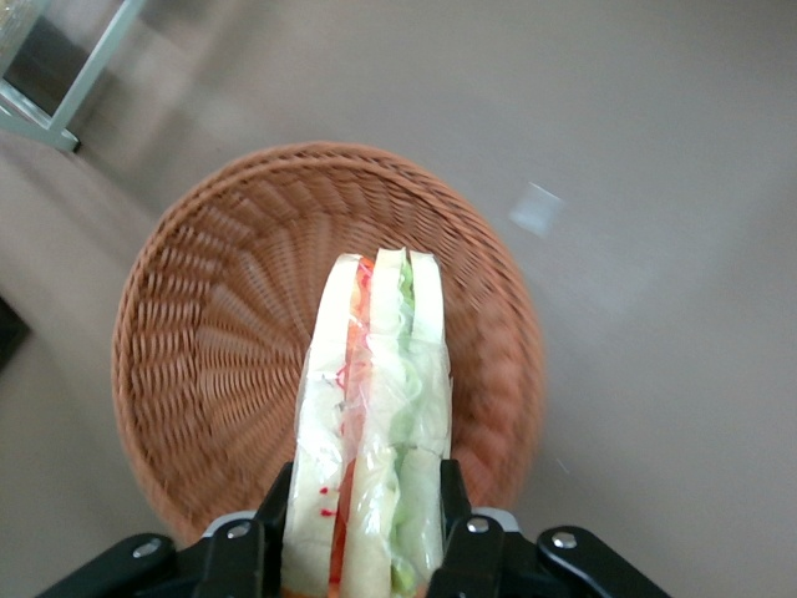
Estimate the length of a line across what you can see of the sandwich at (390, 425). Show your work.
Physical size: about 4.8 cm
Edges: (296, 419), (450, 430)
Size in pixels = sqrt((450 - 296)^2 + (430 - 419)^2) = 154 px
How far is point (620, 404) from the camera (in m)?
0.323
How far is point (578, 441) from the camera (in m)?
0.328
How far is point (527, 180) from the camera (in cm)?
33.8
